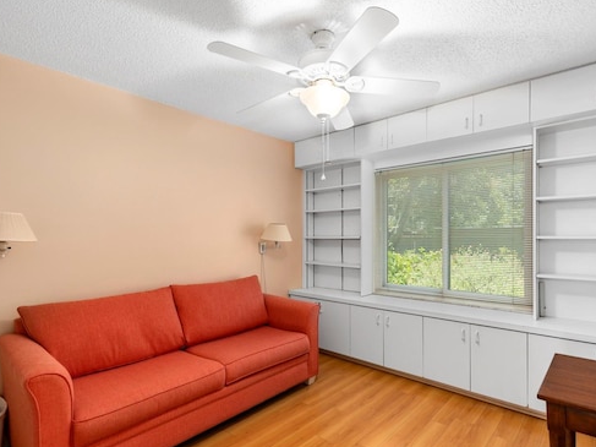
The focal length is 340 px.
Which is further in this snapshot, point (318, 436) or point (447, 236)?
point (447, 236)

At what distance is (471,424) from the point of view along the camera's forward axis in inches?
91.6

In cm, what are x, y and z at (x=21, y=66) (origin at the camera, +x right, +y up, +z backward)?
(-182, 103, -240)

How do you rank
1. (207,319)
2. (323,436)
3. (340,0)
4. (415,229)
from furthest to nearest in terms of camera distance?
(415,229), (207,319), (323,436), (340,0)

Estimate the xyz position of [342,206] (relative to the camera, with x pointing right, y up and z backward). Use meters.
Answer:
(0.55, 0.20, -4.16)

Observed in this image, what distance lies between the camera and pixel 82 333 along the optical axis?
2.23 metres

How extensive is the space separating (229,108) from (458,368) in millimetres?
3025

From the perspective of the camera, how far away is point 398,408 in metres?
2.58

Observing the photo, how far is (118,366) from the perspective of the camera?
2304mm

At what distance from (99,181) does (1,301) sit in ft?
3.32

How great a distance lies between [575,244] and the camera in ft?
8.41

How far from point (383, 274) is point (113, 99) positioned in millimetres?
3094

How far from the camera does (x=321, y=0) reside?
1.75 meters

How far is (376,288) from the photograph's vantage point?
3.86m

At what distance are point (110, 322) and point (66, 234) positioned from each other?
2.39 ft

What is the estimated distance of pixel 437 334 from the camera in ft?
9.42

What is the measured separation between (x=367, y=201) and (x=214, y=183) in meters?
1.65

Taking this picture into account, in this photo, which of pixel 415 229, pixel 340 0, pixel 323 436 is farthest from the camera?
pixel 415 229

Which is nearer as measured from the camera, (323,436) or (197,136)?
(323,436)

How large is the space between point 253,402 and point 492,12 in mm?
2887

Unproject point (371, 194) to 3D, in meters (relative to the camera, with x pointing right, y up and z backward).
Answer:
(0.84, 0.33, -3.86)

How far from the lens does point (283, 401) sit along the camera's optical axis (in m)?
2.75
